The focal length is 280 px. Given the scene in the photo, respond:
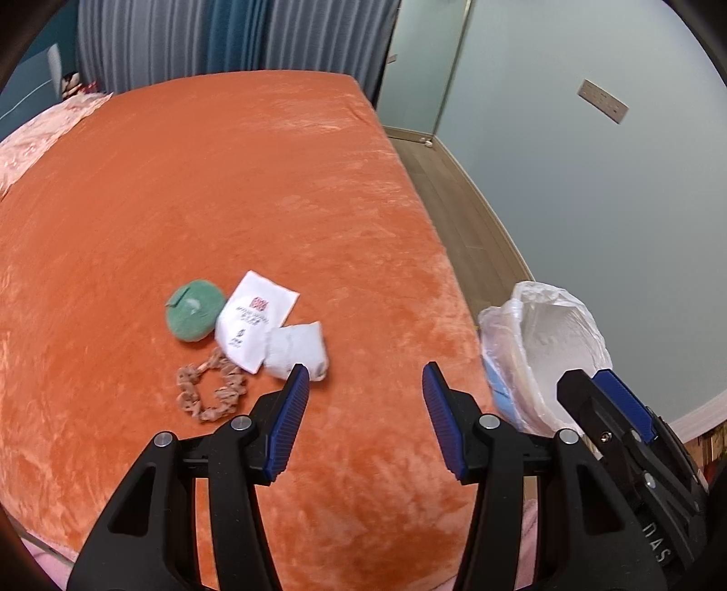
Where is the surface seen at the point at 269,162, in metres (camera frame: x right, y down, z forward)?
(-0.187, -0.261, 0.482)

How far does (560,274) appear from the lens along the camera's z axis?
97.0 centimetres

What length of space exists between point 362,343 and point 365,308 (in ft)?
0.149

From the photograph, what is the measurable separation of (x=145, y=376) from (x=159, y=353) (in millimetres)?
32

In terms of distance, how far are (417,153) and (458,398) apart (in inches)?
77.03

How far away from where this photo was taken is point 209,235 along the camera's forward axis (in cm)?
35.2

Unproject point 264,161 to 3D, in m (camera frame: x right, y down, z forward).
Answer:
(-0.197, -0.263, 0.480)

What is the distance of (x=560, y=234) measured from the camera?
0.959 metres

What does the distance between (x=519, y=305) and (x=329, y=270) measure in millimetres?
255

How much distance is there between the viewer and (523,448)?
65 mm

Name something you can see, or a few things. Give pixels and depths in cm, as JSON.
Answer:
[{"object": "beige scrunchie", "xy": [209, 392], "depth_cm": 23.7}, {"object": "bin", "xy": [545, 345], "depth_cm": 45.8}, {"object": "white printed packet", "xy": [255, 320], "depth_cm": 28.2}, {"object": "white crumpled wad", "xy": [298, 350], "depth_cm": 24.5}, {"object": "orange bed", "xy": [282, 191], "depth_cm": 43.4}]

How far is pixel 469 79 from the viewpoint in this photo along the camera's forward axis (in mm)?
1341

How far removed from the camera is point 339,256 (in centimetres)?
37.4

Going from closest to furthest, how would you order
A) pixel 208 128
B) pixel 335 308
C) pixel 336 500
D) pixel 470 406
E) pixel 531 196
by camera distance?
pixel 470 406 → pixel 336 500 → pixel 335 308 → pixel 208 128 → pixel 531 196

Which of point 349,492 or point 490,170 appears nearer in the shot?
point 349,492

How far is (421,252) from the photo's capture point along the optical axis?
1.365 feet

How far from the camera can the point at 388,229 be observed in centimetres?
42.6

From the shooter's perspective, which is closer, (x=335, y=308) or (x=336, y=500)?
(x=336, y=500)
